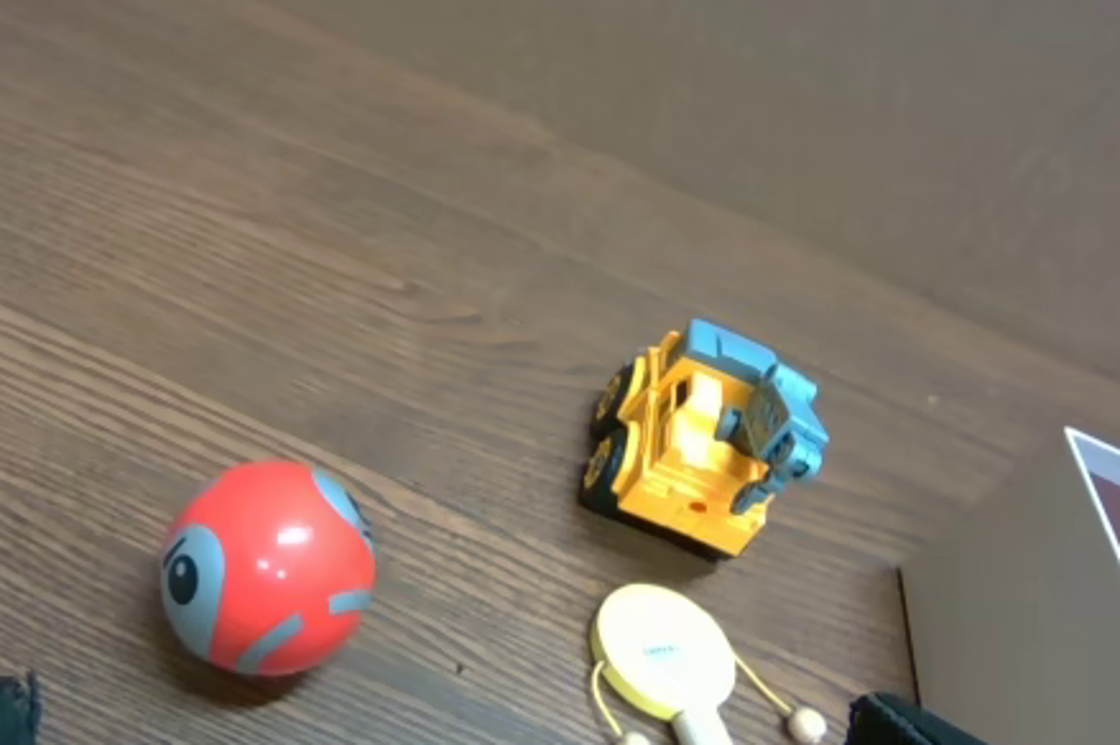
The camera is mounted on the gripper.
Does the right side of the frame lie nearer to the red ball than the left side does?
No
Which direction, right or left, would the red ball need to go to end up on the other side of the yellow toy truck as seen by the camera?
Right
